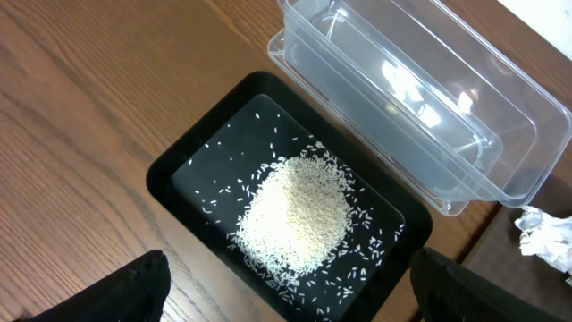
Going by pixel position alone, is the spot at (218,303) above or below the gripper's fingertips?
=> Below
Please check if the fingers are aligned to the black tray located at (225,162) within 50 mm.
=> No
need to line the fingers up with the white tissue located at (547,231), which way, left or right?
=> Right
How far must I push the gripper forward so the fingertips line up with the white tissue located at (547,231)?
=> 204 mm
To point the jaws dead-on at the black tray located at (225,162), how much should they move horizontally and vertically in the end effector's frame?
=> Left 73 mm; down 79 mm
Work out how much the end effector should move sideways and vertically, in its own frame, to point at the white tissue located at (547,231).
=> Right 312 mm; down 155 mm
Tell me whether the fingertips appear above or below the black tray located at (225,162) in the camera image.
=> Below
